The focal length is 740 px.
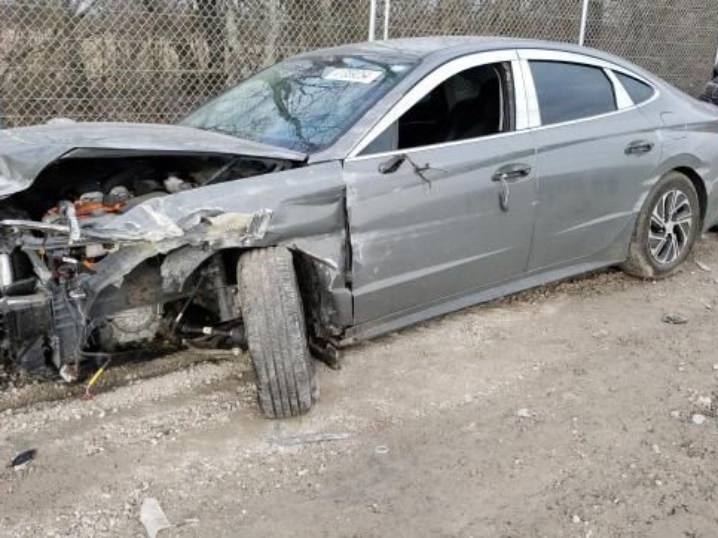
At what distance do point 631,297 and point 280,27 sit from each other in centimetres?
412

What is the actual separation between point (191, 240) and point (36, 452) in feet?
3.53

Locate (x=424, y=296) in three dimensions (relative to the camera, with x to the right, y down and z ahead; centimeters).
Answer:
(34, 14, 386)

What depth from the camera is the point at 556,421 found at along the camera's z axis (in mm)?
3416

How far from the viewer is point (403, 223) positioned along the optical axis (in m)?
3.62

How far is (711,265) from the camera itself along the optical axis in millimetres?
5660

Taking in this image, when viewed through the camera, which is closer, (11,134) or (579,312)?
(11,134)

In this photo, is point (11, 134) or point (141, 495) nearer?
point (141, 495)

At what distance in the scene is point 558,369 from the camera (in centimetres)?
394

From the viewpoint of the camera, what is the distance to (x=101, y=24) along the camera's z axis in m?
6.08

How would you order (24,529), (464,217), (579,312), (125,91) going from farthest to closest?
(125,91) > (579,312) > (464,217) > (24,529)

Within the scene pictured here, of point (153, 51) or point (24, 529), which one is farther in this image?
point (153, 51)

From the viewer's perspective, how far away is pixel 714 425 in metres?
3.37

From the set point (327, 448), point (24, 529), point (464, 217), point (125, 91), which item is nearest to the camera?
point (24, 529)

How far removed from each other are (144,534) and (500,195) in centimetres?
242

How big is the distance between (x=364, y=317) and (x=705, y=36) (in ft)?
34.2

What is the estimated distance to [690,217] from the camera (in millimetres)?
5290

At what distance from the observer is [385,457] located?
122 inches

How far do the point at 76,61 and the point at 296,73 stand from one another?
2.59 meters

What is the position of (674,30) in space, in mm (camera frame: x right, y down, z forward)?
(4693, -3556, 11064)

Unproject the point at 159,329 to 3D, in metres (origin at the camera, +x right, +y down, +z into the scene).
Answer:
(-0.96, 0.29, 3.57)

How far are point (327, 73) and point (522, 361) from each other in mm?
1922

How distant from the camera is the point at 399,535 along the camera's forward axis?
262 cm
